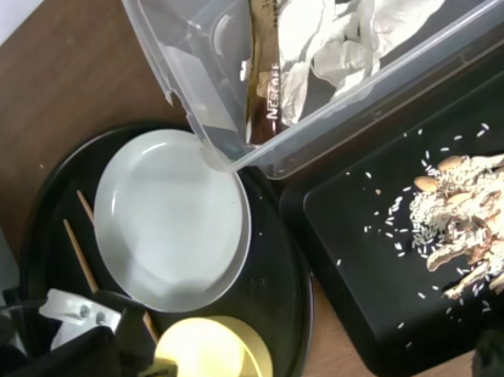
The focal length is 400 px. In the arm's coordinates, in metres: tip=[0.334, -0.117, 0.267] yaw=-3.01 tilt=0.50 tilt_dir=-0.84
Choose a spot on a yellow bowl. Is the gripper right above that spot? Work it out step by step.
Yellow bowl: at (214, 347)
Where the gripper would land: (384, 238)
Error right in the image ≈ -0.170 m
Error up in the image ≈ -0.120 m
Image right, in the arm's axes = (cos(yaw), sin(yaw)) = (cos(-3.01), sin(-3.01)) = (-0.991, -0.131)
Image up, in the arm's axes = (-sin(yaw), cos(yaw)) = (0.131, -0.991)
Move = error right × image right + error up × image up = -0.170 × (-0.991, -0.131) + (-0.120) × (0.131, -0.991) = (0.153, 0.141) m
Target = tip + move = (0.334, -0.117) + (0.153, 0.141) = (0.487, 0.024) m
Distance to move = √(0.153² + 0.141²) = 0.208 m
Lined up (within 0.02 m)? 0.208 ≥ 0.02, so no
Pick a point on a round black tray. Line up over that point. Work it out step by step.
Round black tray: at (268, 300)
Where the gripper would land: (384, 238)
Error right in the image ≈ -0.111 m
Error up in the image ≈ -0.066 m
Image right, in the arm's axes = (cos(yaw), sin(yaw)) = (cos(-3.01), sin(-3.01)) = (-0.991, -0.131)
Image up, in the arm's axes = (-sin(yaw), cos(yaw)) = (0.131, -0.991)
Move = error right × image right + error up × image up = -0.111 × (-0.991, -0.131) + (-0.066) × (0.131, -0.991) = (0.101, 0.080) m
Target = tip + move = (0.334, -0.117) + (0.101, 0.080) = (0.435, -0.037) m
Distance to move = √(0.101² + 0.080²) = 0.129 m
Lined up to begin with (within 0.02 m)? 0.129 ≥ 0.02, so no
